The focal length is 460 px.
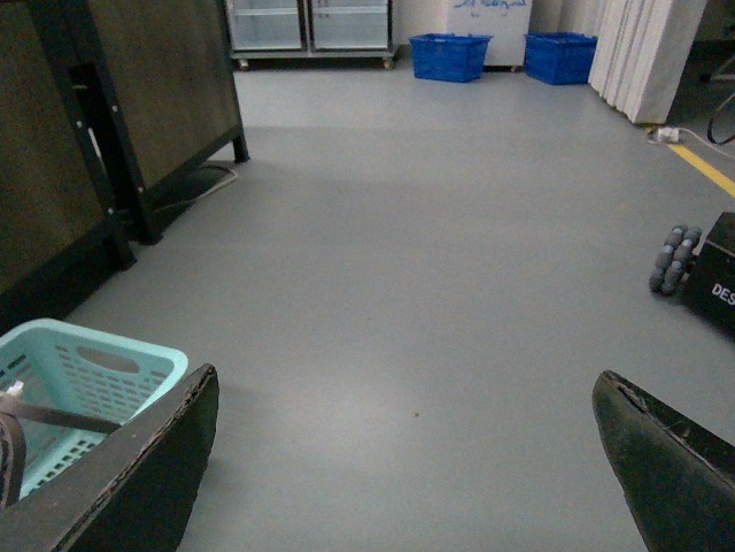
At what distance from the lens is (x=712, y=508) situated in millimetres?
69

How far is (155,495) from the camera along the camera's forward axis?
0.246ft

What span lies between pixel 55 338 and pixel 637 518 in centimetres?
71.5

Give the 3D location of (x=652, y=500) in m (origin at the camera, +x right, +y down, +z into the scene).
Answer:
(0.051, 0.039, 0.081)

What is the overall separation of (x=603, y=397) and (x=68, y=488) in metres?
0.097

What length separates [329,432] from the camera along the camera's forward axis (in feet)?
2.307

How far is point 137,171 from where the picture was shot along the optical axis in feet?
3.693

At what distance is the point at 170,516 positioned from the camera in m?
0.080

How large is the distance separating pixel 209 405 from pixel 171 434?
1.5 centimetres

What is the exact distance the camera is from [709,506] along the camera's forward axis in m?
0.070

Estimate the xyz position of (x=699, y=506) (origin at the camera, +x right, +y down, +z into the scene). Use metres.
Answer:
(0.052, 0.035, 0.071)

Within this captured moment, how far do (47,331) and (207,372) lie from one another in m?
0.657

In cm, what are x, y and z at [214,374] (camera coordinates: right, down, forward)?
(-3.4, 2.0, 10.0)

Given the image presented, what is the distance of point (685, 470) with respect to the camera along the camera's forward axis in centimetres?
7.4

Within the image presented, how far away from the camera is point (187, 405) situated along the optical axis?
0.083 metres

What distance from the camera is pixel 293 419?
0.724 m
